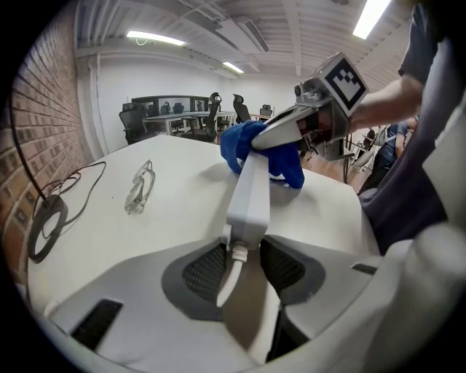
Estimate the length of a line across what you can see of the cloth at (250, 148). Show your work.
True size ≈ 14.4 cm
Edge pixels: (220, 140), (300, 161)
Size in pixels = √((300 - 220)² + (161 - 140)²) = 83 px
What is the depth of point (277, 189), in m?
0.194
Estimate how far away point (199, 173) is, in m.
0.215
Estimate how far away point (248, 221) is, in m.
0.082
